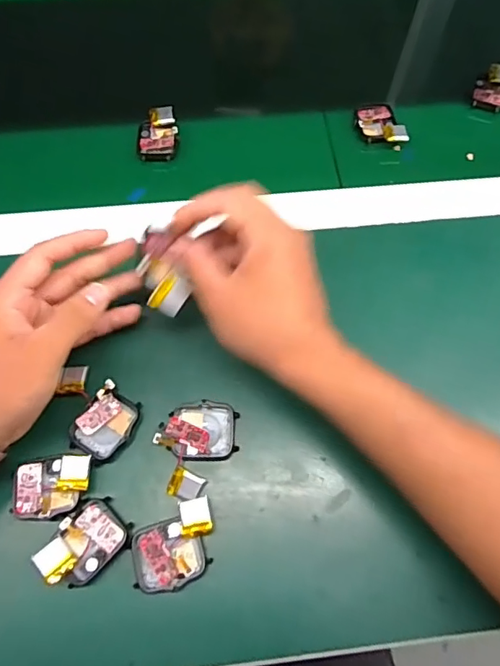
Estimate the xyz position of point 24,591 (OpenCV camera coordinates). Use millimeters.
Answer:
(-148, 167, 347)

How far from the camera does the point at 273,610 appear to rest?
1.077ft

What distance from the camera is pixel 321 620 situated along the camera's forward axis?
32.6 centimetres

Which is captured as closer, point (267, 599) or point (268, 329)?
point (268, 329)

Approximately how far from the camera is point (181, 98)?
1.139 m

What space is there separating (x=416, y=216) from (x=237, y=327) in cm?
22.1

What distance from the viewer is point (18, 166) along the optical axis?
1.676ft

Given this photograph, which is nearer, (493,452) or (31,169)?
(493,452)

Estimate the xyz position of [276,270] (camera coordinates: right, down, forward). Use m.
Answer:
(0.016, -0.038, 0.296)

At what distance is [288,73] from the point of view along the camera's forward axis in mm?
1083

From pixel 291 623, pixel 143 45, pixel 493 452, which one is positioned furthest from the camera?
pixel 143 45

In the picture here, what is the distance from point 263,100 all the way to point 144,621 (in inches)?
42.25

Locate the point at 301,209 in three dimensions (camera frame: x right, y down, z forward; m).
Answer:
(0.045, -0.108, 0.430)

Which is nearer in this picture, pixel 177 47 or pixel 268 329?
pixel 268 329

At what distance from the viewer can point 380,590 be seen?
332 mm

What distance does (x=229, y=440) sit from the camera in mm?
361

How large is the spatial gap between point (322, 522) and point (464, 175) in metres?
0.333

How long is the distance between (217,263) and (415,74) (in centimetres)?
68.4

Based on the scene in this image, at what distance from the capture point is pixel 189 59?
1.066 m

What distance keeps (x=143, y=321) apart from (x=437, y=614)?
0.911 feet

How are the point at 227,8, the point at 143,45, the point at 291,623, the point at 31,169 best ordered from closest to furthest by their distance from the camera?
1. the point at 291,623
2. the point at 31,169
3. the point at 227,8
4. the point at 143,45

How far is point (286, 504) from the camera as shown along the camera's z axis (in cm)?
34.9

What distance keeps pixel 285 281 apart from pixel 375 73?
96.6cm
